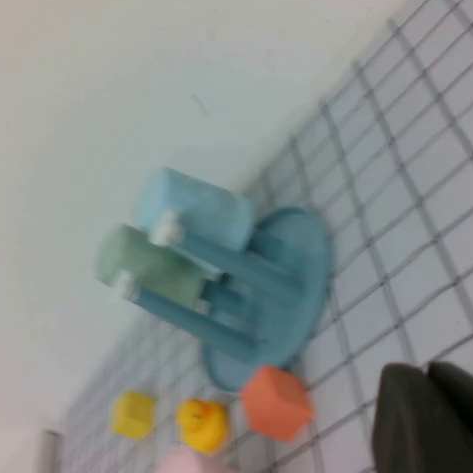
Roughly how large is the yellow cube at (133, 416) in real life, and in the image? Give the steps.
Actual size ≈ 4.5 cm
Opposite edges: (128, 437), (139, 392)
Size in the image = sqrt((139 - 128)^2 + (437 - 392)^2) = 46 px
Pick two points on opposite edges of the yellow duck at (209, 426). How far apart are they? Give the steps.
Actual size ≈ 4.0 cm
Opposite edges: (179, 426), (228, 426)
Size in the image = 228 - 179 = 49 px
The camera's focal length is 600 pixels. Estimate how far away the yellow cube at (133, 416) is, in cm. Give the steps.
Depth = focal length * actual size / size in the image = 600 * 4.5 / 46 = 58.7 cm
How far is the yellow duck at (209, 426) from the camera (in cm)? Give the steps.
Depth = focal length * actual size / size in the image = 600 * 4.0 / 49 = 49.0 cm
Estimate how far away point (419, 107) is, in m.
0.434
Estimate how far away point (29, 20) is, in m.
0.525
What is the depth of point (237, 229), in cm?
45.6
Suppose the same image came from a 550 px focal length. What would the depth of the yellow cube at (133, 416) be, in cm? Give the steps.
Depth = focal length * actual size / size in the image = 550 * 4.5 / 46 = 53.8 cm
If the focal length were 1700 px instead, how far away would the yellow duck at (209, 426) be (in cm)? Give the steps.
Depth = focal length * actual size / size in the image = 1700 * 4.0 / 49 = 138.8 cm
